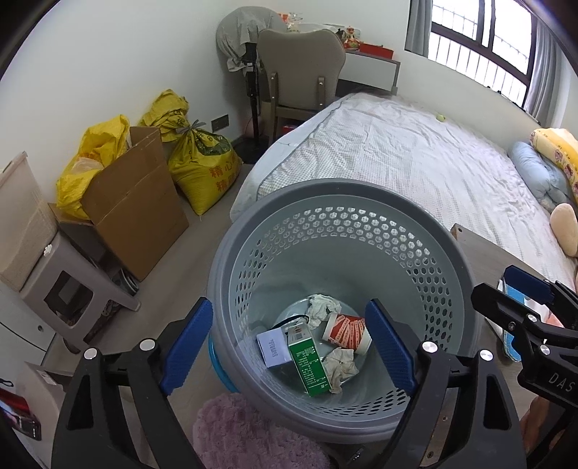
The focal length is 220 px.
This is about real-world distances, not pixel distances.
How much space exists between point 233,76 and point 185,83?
16.13 inches

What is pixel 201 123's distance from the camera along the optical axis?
964mm

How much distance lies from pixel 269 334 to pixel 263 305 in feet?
0.181

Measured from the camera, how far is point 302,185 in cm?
24.1

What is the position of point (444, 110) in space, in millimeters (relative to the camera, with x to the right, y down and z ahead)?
(1131, -953, 1103)

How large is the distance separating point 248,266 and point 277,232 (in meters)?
0.055

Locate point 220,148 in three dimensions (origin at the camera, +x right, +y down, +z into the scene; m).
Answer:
(-0.357, -0.487, 1.041)

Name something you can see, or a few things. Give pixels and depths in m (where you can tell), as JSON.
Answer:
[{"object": "bed", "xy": [397, 155], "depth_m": 0.563}, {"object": "pink rug", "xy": [246, 433]}, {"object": "red-and-white paper cup", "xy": [347, 332], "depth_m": 0.336}, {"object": "black band", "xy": [292, 319]}, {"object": "tissue", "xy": [322, 307], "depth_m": 0.404}, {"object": "cardboard box", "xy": [134, 202], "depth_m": 0.674}]

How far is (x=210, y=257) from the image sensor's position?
3.149 ft

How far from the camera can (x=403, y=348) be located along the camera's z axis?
71 millimetres

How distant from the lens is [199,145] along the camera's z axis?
39.12 inches

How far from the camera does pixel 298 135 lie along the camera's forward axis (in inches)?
24.33

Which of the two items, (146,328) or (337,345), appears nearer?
(337,345)

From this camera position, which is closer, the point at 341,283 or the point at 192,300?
the point at 341,283

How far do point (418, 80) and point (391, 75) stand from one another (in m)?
0.472

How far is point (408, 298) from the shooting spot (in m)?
0.277

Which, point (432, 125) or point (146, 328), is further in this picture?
point (432, 125)

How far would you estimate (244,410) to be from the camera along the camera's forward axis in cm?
25.0
